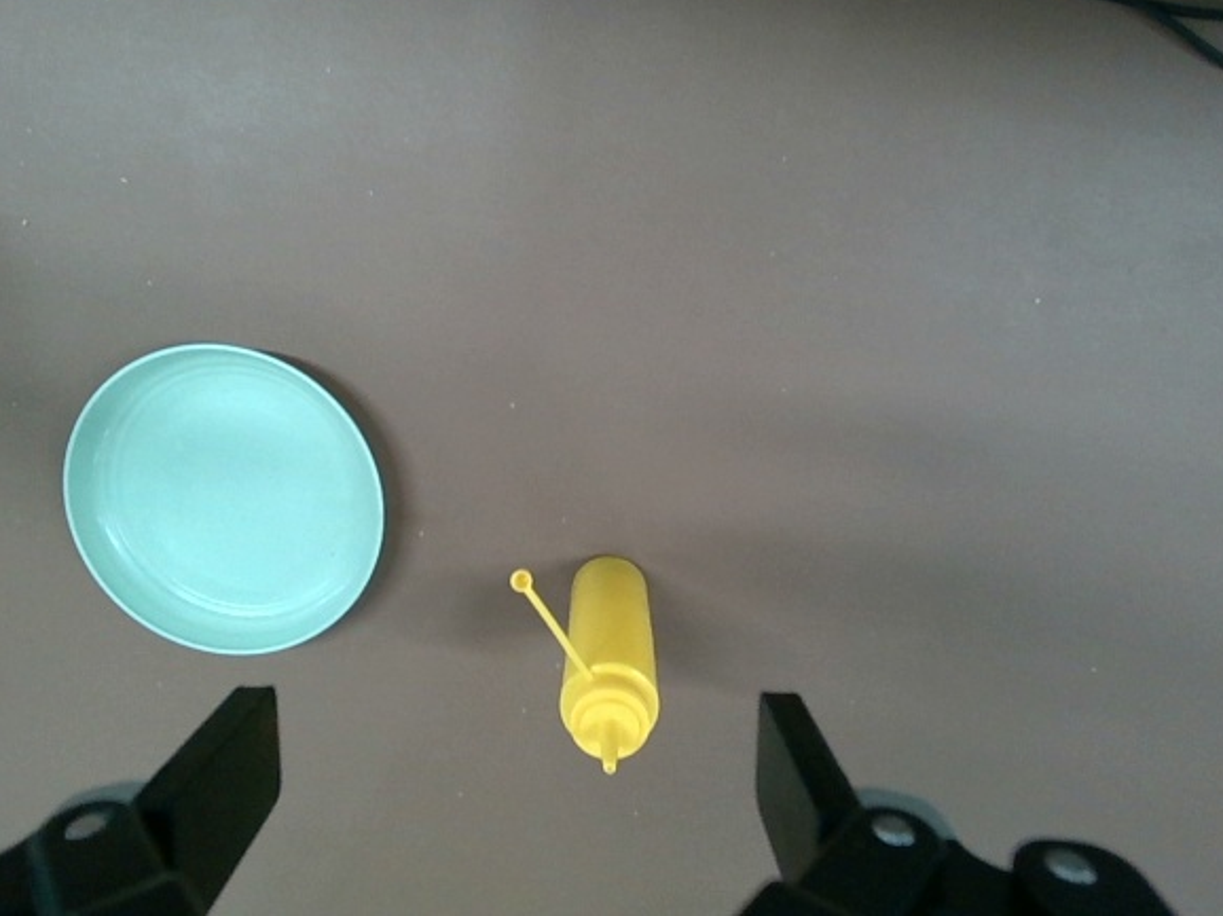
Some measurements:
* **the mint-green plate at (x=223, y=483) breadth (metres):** 0.197
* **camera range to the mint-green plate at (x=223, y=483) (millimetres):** 514
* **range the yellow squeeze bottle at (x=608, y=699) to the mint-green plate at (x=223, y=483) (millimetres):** 286
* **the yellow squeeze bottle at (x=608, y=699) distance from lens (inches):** 15.0
